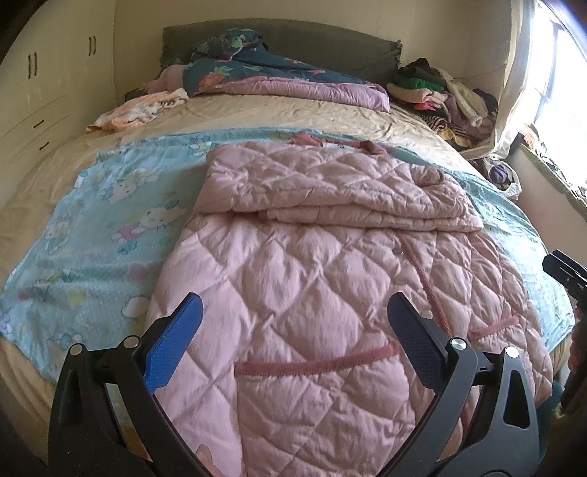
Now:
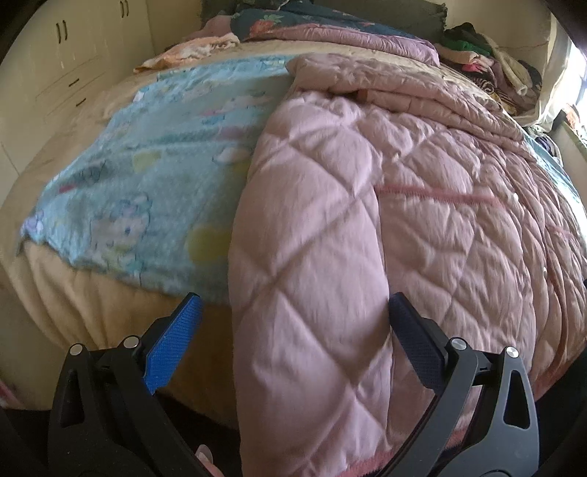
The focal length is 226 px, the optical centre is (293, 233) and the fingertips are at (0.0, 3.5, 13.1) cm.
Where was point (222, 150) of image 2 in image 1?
[129, 300]
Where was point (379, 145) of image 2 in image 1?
[255, 306]
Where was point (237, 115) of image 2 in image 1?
[147, 242]
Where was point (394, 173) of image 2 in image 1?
[257, 347]
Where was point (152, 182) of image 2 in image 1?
[83, 323]
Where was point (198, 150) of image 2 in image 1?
[112, 297]
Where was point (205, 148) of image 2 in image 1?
[116, 294]
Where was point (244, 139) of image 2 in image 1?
[147, 282]
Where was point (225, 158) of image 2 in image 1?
[130, 311]
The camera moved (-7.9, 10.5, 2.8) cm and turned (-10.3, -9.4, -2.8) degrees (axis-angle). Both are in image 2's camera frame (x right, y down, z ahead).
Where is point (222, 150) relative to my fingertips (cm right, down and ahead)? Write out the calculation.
Match in image 1: (129, 300)
Lens distortion: too large to triangulate
Depth by eye ≈ 19.7 cm
Right of the camera ≈ -6.7 cm
Down from the camera ≈ -7.9 cm
From the fingertips = (right, down, depth) - fingertips = (-6.7, -7.9, 19.7) - (0.0, 3.5, 13.1) = (-6.7, -11.4, 6.6) cm
Between the fingers? no
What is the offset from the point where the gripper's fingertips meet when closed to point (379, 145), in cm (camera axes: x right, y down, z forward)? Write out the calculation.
Match in image 1: (255, 306)
Lens distortion: too large to triangulate
Depth by eye ≈ 17.4 cm
Right of the camera ≈ 7.5 cm
Down from the camera ≈ -7.6 cm
From the fingertips = (right, down, depth) - fingertips = (7.5, -7.6, 17.4) - (0.0, 3.5, 13.1) = (7.5, -11.1, 4.3) cm
Between the fingers? no
